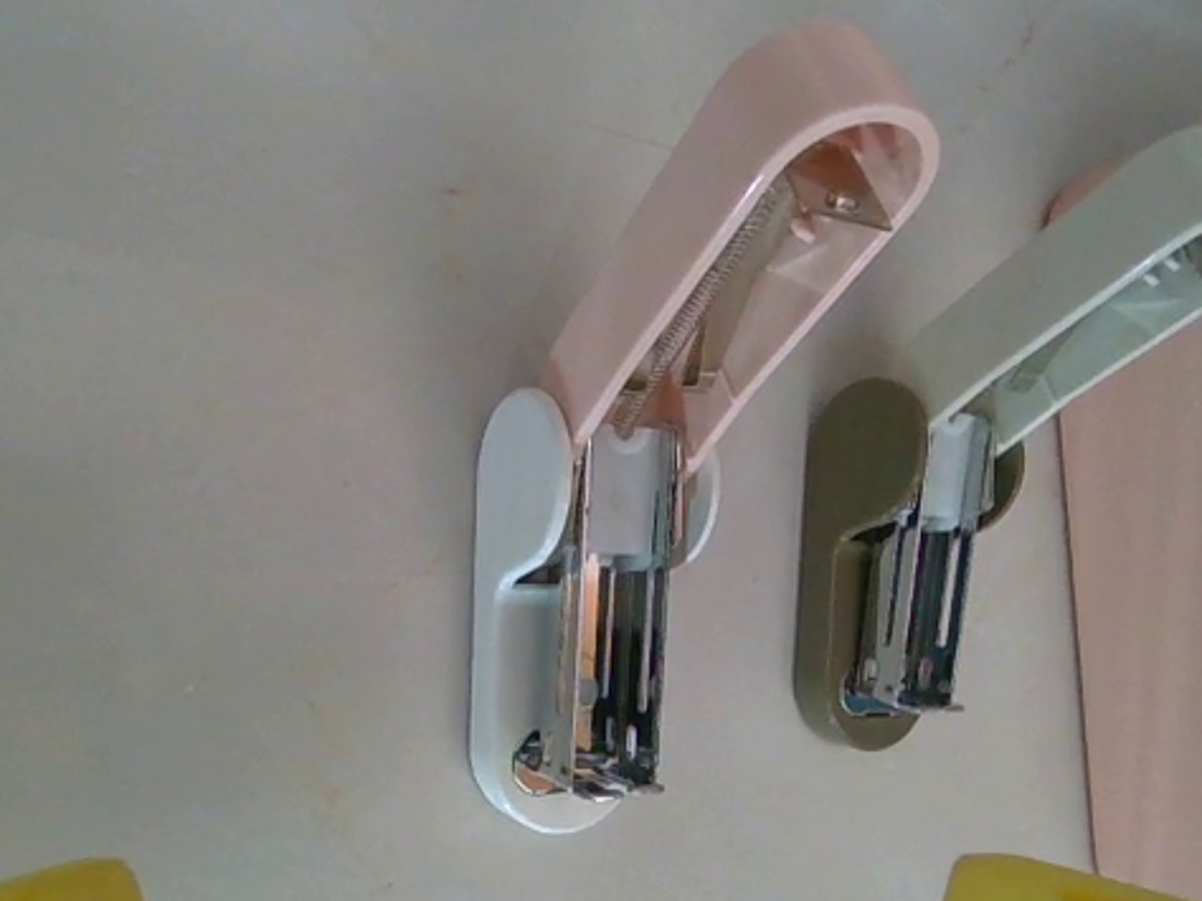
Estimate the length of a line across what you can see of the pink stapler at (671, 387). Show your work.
Actual size ≈ 11.1 cm
Edges: (487, 799), (834, 23)
Apparent size = sqrt((834 - 487)^2 + (799 - 23)^2) = 850 px
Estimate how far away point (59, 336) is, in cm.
12.6
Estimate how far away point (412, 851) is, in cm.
14.9
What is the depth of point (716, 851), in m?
0.175
